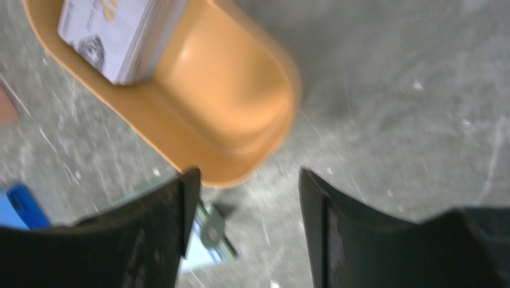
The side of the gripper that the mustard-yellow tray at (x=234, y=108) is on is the left.
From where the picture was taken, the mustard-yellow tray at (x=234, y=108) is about 0.196 meters away.
